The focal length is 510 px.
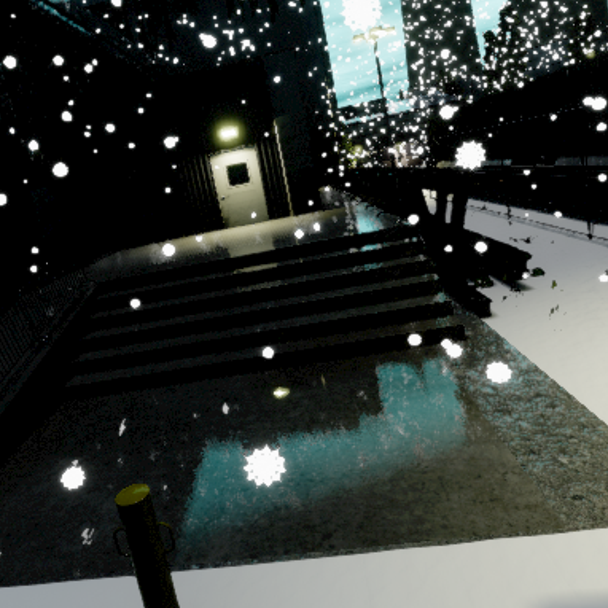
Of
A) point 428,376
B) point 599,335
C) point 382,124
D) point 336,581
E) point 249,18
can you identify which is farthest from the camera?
point 382,124

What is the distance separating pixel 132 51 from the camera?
23.5 m

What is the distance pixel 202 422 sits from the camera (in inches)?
265

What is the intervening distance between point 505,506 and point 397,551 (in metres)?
1.04

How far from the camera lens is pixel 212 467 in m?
5.66

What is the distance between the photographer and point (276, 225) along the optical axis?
1471 cm

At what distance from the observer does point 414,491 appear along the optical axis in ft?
15.8

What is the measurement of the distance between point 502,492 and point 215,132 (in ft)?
45.6

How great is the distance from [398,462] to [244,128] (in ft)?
42.5

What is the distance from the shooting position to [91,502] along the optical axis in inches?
210

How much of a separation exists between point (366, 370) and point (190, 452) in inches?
110

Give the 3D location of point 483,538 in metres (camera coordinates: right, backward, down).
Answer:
(1.31, -4.19, 1.74)

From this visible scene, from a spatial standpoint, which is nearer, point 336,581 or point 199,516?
point 336,581

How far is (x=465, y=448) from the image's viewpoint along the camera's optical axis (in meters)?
5.35

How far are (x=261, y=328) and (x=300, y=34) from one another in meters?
26.9

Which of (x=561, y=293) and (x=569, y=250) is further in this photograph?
(x=569, y=250)

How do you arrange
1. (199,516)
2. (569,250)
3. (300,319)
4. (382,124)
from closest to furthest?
(199,516), (300,319), (569,250), (382,124)

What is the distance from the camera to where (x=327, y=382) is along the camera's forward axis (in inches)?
288

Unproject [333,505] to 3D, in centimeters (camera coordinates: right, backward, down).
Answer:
(23, -478, 178)

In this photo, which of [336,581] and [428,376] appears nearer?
[336,581]

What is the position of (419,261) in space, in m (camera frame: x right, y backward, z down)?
(1.97, -9.23, -0.79)

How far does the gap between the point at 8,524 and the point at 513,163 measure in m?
18.7

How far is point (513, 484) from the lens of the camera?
4737 mm
